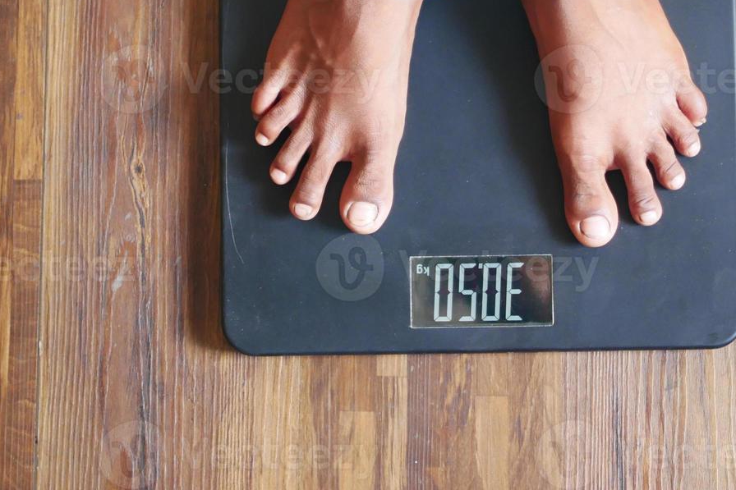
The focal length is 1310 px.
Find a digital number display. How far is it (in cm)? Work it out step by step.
Position in the image: (480, 291)
Endpoints: (410, 294), (552, 289)
Size in the image = √((552 − 410)² + (294 − 289)²) = 142 px
True size ≈ 7.8 cm
Depth = focal length × true size / size in the image = 1310 × 7.8 / 142 = 72.0 cm
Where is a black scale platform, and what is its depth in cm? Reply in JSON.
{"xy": [482, 171], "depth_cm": 71.2}
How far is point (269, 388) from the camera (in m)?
0.733
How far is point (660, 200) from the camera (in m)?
0.713
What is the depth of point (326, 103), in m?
0.696
